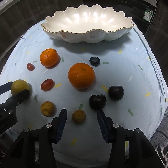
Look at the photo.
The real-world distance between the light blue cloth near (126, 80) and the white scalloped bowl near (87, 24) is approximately 23.9 centimetres.
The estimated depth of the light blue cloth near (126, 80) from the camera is 14.8 centimetres.
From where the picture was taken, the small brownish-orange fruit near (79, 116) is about 11.6 centimetres away.
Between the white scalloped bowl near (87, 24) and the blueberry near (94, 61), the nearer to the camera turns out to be the blueberry.
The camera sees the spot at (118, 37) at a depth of 15.0 centimetres.
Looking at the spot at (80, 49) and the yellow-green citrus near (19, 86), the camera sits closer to the yellow-green citrus near (19, 86).
